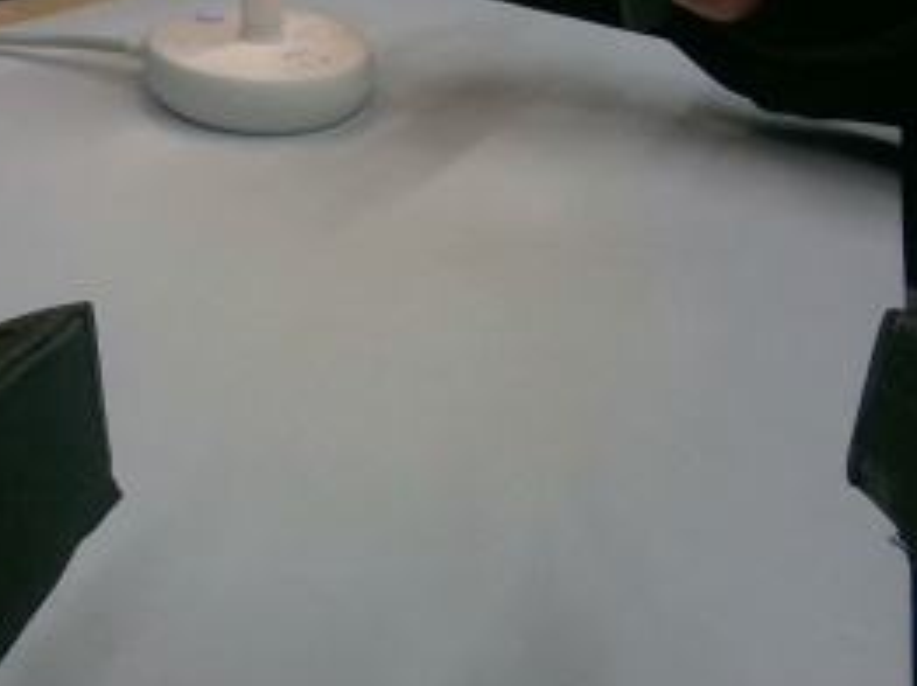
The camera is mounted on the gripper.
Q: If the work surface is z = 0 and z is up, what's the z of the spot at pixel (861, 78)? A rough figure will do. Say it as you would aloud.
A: five centimetres
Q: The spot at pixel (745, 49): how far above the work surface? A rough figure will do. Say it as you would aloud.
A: five centimetres
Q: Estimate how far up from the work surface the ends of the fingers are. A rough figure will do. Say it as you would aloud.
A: nine centimetres
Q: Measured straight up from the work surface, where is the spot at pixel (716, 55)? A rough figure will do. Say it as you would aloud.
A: five centimetres
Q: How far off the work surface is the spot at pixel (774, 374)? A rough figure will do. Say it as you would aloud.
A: zero centimetres
